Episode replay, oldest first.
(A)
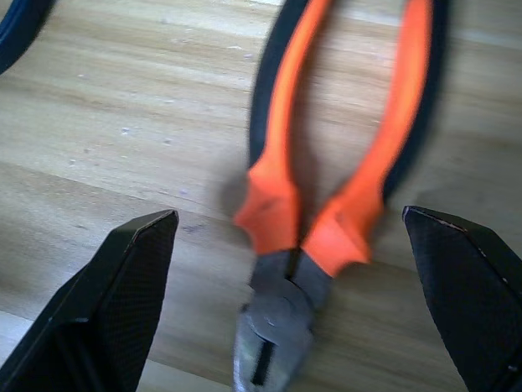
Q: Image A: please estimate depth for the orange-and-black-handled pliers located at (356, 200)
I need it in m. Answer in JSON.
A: {"value_m": 0.095}
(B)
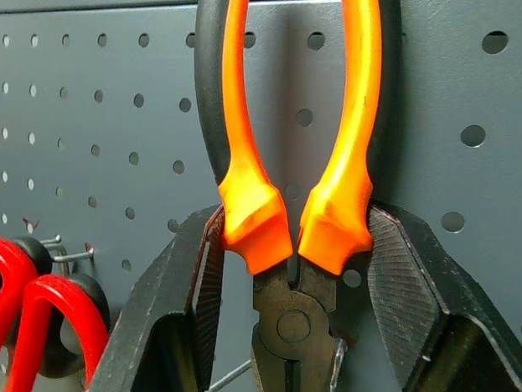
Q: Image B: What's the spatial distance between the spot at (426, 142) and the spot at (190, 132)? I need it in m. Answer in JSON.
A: {"value_m": 0.083}
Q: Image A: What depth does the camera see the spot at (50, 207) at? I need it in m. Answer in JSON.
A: {"value_m": 0.128}
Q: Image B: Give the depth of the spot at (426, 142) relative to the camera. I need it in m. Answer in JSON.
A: {"value_m": 0.098}
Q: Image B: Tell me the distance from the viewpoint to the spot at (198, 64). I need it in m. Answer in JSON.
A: {"value_m": 0.082}
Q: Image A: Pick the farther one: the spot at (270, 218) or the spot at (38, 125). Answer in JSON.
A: {"value": "spot at (38, 125)"}
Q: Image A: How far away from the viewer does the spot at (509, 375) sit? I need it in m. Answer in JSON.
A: {"value_m": 0.060}
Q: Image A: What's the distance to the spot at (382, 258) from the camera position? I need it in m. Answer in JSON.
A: {"value_m": 0.110}
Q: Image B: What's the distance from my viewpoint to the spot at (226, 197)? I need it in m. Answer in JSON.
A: {"value_m": 0.084}
